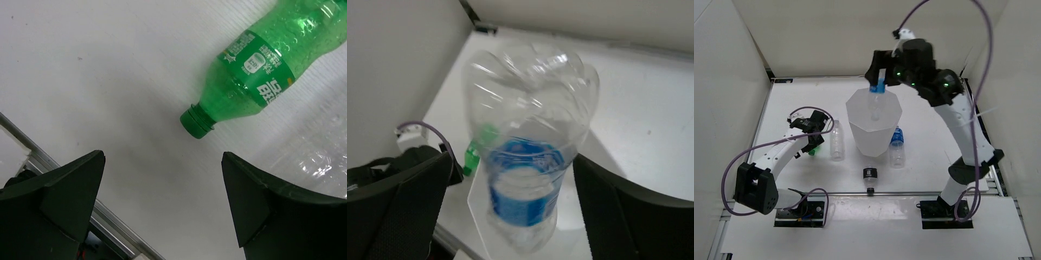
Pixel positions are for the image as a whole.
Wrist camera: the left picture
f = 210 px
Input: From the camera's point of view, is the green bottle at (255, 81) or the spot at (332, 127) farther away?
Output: Probably the spot at (332, 127).
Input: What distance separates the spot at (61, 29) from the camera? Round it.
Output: Estimated at 0.24 metres.
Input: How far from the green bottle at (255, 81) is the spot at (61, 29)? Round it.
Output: It's about 0.22 metres.
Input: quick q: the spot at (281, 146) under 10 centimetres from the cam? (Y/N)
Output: N.
